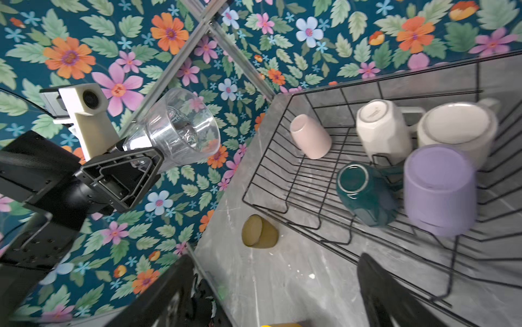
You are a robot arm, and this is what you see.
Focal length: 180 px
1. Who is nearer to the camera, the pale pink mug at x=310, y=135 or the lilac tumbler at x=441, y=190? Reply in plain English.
The lilac tumbler, it seems.
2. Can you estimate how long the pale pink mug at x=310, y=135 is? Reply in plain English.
It comes to about 125 mm.
